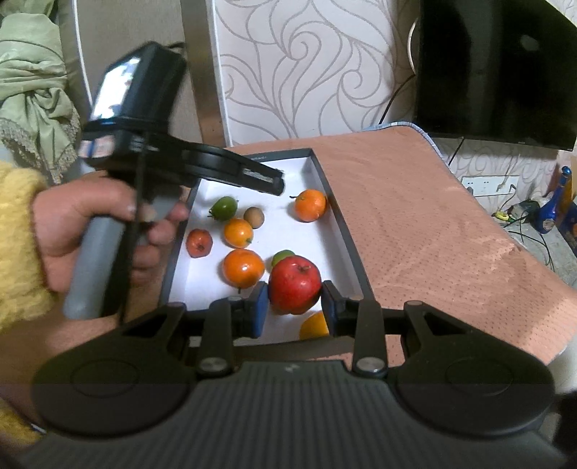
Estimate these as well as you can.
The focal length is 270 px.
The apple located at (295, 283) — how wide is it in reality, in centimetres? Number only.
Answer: 2.8
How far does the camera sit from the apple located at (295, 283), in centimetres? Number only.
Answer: 13.3
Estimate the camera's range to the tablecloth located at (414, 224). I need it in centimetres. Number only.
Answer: 31.8
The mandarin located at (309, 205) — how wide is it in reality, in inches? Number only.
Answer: 1.6
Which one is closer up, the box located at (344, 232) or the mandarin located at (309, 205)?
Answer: box
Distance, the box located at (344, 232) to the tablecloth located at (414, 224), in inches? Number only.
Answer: 4.7
